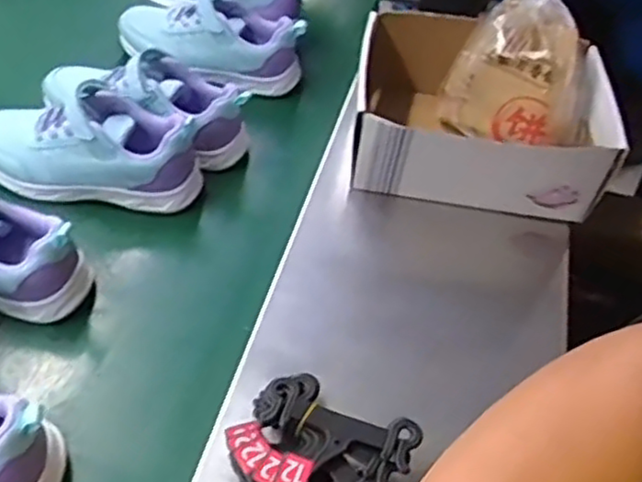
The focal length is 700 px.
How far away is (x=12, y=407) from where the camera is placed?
41.3cm

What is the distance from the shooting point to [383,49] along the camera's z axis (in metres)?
0.76

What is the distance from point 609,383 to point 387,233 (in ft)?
1.09

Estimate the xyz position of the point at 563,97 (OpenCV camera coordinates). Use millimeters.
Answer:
(230, -136, 669)

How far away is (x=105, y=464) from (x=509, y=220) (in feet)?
1.36

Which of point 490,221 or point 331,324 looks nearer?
point 331,324

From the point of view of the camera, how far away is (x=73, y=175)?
0.62m

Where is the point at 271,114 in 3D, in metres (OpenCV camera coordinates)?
(-0.054, -0.137, 0.763)

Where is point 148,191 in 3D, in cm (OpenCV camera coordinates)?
(-15.4, -4.4, 62.6)

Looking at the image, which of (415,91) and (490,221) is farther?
(415,91)

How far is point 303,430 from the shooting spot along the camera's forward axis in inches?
18.23

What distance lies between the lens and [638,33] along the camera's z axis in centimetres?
109.4

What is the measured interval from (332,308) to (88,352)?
20.3 cm

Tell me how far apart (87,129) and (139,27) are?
24.4 centimetres

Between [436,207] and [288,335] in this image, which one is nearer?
[288,335]

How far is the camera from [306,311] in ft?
1.89

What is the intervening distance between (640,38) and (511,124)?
0.55 meters

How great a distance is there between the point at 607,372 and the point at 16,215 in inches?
17.24

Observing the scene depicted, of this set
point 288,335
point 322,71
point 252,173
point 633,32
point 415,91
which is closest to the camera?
point 288,335

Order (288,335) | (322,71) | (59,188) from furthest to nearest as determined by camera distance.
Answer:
(322,71)
(59,188)
(288,335)

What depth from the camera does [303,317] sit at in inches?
22.52

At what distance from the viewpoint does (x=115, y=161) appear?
60.7cm

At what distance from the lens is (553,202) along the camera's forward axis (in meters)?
0.65
